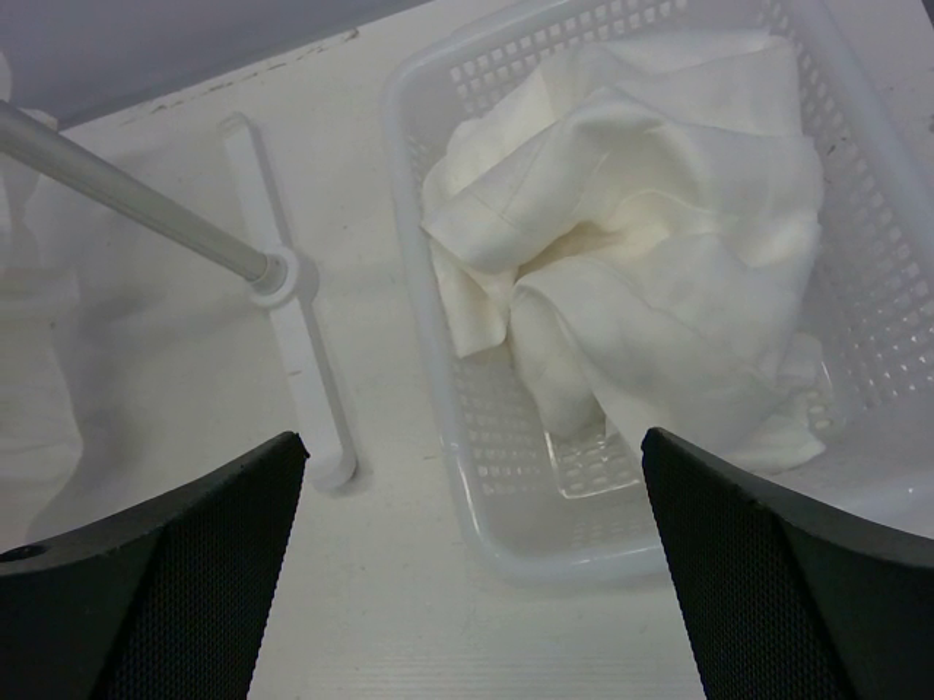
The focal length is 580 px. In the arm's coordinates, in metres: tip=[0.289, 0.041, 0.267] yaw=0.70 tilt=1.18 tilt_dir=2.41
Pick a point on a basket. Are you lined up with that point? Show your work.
Basket: at (556, 511)
Going straight down, the gripper lands at: (591, 487)
Gap right in the image: about -0.021 m
Gap up in the image: about -0.015 m
Image right, in the arm's axes = (cos(yaw), sin(yaw)) = (cos(0.70), sin(0.70)) = (0.765, 0.644)
Image up, in the arm's axes = (-sin(yaw), cos(yaw)) = (-0.644, 0.765)
Move = gap right * image right + gap up * image up = -0.021 * (0.765, 0.644) + (-0.015) * (-0.644, 0.765) = (-0.006, -0.025) m
New position = tip + move = (0.289, 0.041) + (-0.006, -0.025) = (0.283, 0.016) m
Distance to move = sqrt((-0.006)^2 + (-0.025)^2) = 0.026 m
Lined up (within 0.02 m)? 0.026 >= 0.02, so no
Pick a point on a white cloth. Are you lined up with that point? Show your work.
White cloth: at (620, 222)
Going straight down, the gripper lands at: (591, 487)
Gap right in the image: about 0.034 m
Gap up in the image: about 0.144 m
Image right, in the arm's axes = (cos(yaw), sin(yaw)) = (cos(0.70), sin(0.70)) = (0.765, 0.644)
Image up, in the arm's axes = (-sin(yaw), cos(yaw)) = (-0.644, 0.765)
Move = gap right * image right + gap up * image up = 0.034 * (0.765, 0.644) + 0.144 * (-0.644, 0.765) = (-0.067, 0.132) m
New position = tip + move = (0.289, 0.041) + (-0.067, 0.132) = (0.222, 0.173) m
Distance to move = sqrt((-0.067)^2 + 0.132^2) = 0.148 m
Lined up (within 0.02 m)? 0.148 >= 0.02, so no
